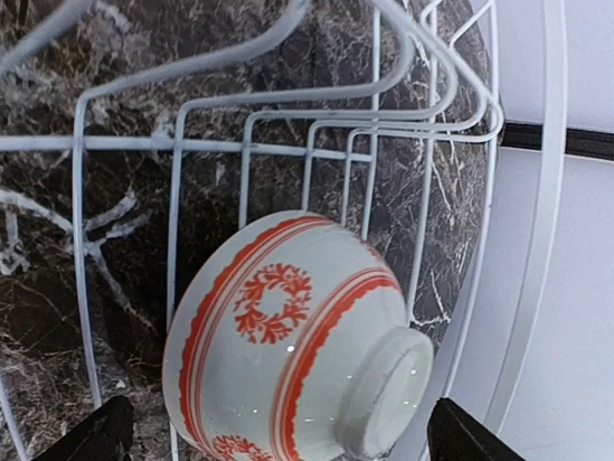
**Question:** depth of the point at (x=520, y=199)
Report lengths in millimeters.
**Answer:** approximately 507 mm

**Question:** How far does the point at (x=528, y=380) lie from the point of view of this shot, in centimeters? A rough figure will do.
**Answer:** approximately 40 cm

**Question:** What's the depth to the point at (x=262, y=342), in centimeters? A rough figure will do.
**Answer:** approximately 11 cm

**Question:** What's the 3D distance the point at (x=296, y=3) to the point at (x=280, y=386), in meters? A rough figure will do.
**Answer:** approximately 0.17 m

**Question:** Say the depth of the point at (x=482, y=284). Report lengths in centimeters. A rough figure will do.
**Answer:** approximately 48 cm

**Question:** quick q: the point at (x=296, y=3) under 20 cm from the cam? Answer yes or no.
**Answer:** yes

